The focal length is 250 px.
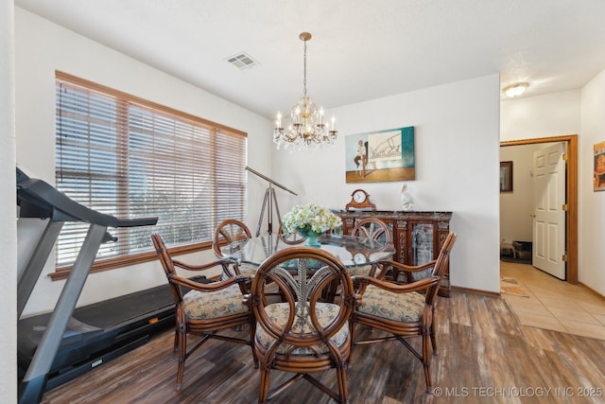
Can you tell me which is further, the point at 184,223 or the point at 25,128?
the point at 184,223

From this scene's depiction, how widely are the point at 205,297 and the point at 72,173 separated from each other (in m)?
1.75

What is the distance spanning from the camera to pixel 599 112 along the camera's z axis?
299 cm

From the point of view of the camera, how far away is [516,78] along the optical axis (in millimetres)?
3137

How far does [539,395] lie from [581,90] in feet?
12.9

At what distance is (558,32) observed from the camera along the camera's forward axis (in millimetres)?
2307

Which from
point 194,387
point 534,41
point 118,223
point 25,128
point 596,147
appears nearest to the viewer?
point 118,223

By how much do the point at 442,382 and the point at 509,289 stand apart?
2517 mm

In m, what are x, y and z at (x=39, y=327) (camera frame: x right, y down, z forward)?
(-1.82, 0.87, 1.75)

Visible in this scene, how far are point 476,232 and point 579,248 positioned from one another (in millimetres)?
1630

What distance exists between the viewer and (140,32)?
231 centimetres

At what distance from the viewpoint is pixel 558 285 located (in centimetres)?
350

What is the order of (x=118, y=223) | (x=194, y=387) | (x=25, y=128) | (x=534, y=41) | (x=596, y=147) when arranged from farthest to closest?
(x=596, y=147) > (x=534, y=41) > (x=25, y=128) > (x=194, y=387) > (x=118, y=223)

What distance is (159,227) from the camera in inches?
118

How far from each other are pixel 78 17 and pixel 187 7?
3.18 feet

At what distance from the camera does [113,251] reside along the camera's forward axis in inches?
101

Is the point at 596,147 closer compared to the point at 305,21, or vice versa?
the point at 305,21

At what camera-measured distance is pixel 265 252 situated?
6.72ft

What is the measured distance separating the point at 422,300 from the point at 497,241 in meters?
2.00

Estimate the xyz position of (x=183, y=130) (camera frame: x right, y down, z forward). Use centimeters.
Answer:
(-153, -93, 328)

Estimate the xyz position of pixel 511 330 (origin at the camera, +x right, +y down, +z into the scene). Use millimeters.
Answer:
(1904, 1169, 2311)

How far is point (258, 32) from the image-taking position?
2312mm

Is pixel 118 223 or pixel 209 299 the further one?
pixel 209 299
